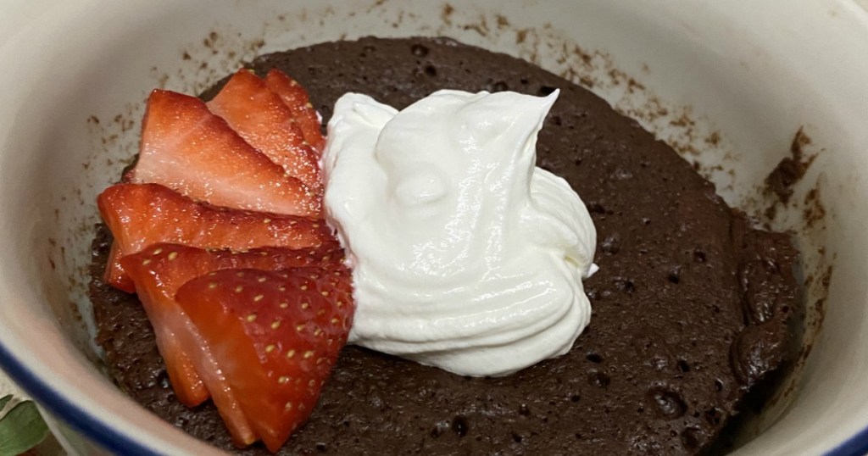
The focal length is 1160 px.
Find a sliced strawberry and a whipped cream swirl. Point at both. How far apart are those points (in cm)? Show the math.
Sliced strawberry: at (191, 225), depth ≈ 15.4 cm
Whipped cream swirl: at (459, 231), depth ≈ 15.4 cm
Offset in the image plane ≈ 3.5 cm
Depth offset = 15.4 − 15.4 = 0.0 cm
Straight-line distance = √(offset in the image plane² + depth offset²) = √(3.5² + 0.0²) = 3.5 cm
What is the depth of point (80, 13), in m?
0.167
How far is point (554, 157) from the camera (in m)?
0.191
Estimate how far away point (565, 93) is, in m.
0.202
